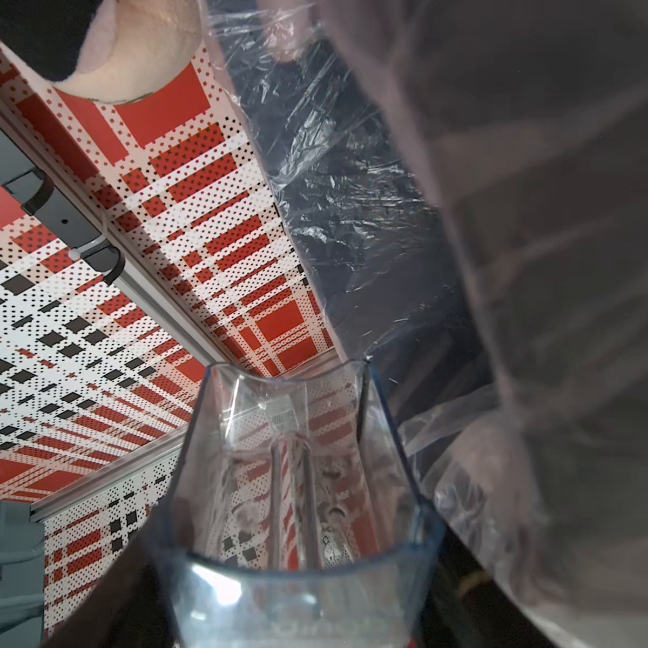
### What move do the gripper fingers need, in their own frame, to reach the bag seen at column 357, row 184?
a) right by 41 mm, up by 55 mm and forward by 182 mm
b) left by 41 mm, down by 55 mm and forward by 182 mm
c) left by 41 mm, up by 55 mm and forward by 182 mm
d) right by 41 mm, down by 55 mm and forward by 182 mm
a

